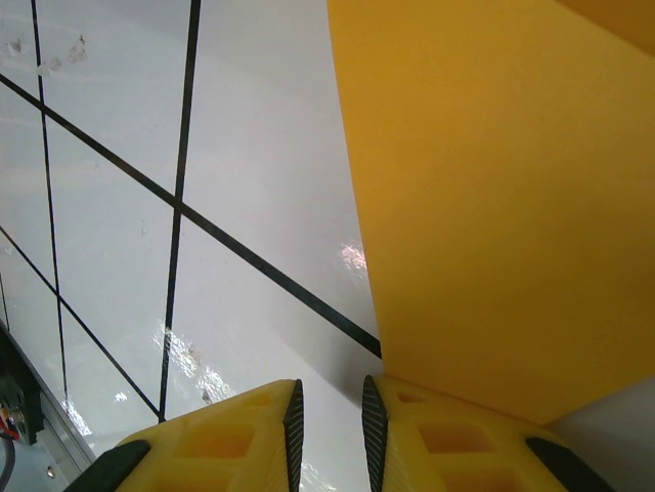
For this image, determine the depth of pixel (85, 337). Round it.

Around 21 centimetres.

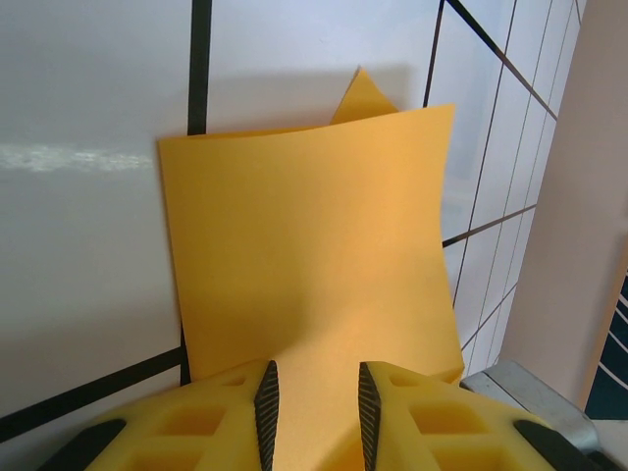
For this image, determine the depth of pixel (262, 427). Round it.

Around 8 centimetres.

